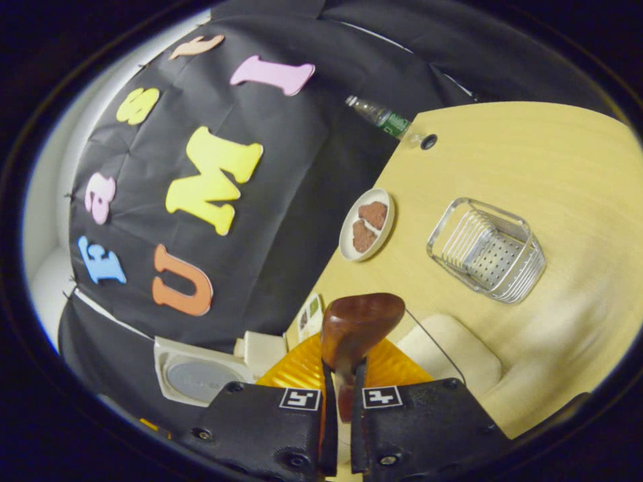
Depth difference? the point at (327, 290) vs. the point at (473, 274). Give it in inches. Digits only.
15.0
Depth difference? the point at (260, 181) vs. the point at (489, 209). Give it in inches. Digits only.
17.1
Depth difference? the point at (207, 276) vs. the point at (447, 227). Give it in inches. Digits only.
17.7
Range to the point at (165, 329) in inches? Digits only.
31.4
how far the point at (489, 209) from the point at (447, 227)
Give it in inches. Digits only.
3.3
